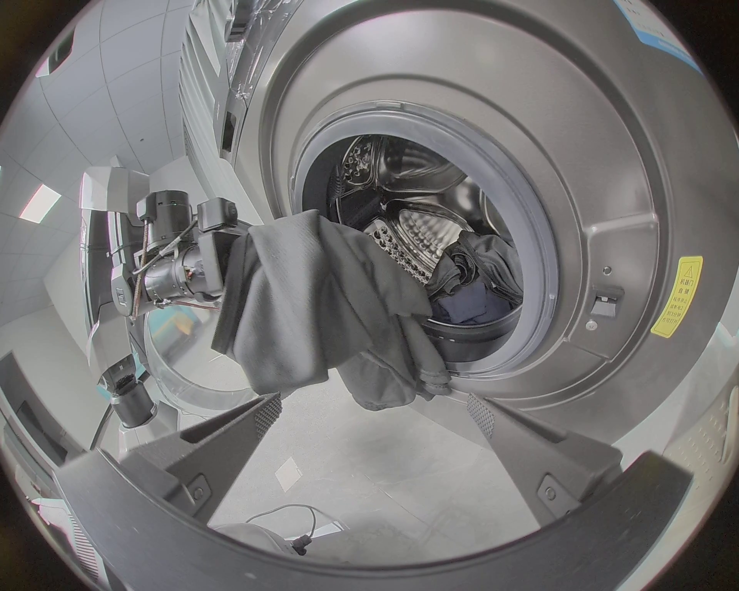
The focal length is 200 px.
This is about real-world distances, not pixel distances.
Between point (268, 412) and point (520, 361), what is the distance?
0.641 ft

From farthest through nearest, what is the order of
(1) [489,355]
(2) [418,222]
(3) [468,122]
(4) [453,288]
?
(2) [418,222], (4) [453,288], (1) [489,355], (3) [468,122]

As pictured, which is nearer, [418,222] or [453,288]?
[453,288]

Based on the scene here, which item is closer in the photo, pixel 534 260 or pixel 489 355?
pixel 534 260

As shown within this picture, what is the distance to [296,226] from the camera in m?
0.138

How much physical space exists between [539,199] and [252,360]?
190 mm

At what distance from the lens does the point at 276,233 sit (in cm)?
13.9

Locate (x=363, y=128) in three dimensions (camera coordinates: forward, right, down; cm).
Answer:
(10.9, -0.4, -11.2)

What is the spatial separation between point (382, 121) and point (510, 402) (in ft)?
0.991

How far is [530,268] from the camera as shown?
97mm

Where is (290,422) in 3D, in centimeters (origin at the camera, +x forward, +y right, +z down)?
(66.4, -31.0, 49.4)

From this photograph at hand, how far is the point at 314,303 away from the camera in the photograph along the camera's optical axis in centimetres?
11.9

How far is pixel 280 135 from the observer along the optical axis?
0.556 feet

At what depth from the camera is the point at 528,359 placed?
13.7cm

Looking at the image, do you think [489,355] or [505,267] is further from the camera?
[505,267]

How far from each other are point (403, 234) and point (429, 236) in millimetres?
78

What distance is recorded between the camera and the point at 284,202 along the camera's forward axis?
0.880ft

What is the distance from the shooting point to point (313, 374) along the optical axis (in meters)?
0.113

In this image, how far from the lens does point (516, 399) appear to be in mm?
180

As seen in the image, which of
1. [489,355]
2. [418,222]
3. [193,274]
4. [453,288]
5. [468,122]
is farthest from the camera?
[418,222]

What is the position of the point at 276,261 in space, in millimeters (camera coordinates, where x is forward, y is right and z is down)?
(129, -64, -24)

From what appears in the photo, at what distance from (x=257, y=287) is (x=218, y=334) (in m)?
0.051
